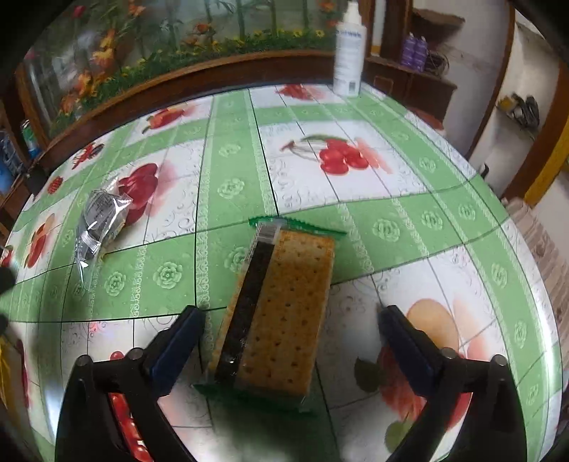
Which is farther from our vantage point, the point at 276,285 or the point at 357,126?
the point at 357,126

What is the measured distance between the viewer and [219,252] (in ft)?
0.44

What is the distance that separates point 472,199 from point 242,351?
0.750 feet

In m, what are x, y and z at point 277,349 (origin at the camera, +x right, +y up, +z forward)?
(-0.005, -0.045, 0.085)

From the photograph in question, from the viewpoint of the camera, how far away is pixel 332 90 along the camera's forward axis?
30.0 cm

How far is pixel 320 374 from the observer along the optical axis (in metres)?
0.09

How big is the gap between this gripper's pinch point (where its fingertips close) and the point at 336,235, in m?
0.05

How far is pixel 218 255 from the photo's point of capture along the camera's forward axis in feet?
0.43

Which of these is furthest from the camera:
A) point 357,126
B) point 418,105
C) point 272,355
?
point 418,105

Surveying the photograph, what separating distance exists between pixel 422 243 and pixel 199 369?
0.529 feet

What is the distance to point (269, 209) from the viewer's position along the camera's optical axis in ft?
0.50

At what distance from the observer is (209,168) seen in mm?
179

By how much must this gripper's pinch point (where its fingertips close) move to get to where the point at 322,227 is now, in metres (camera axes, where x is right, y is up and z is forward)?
(0.020, 0.047, 0.012)

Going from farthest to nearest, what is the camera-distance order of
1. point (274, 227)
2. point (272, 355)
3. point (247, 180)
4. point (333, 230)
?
point (247, 180)
point (333, 230)
point (274, 227)
point (272, 355)

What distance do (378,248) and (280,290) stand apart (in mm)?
73

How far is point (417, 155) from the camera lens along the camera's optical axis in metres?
0.20

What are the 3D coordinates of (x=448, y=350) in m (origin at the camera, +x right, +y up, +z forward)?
(0.061, -0.041, 0.060)

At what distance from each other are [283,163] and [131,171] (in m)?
0.17

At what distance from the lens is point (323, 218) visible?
0.15m

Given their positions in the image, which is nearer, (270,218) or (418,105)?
(270,218)

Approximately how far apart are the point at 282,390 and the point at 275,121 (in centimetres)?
25.2

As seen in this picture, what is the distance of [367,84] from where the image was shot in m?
0.29

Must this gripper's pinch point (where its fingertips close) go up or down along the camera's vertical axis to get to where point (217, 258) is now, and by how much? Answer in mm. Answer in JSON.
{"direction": "up", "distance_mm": 28}

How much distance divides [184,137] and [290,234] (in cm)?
20.1

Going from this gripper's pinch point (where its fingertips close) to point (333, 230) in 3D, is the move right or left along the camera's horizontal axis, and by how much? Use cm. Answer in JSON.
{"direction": "right", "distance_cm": 2.7}

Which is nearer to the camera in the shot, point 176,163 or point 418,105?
point 176,163

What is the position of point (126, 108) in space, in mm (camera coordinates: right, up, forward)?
(-753, 624, 644)
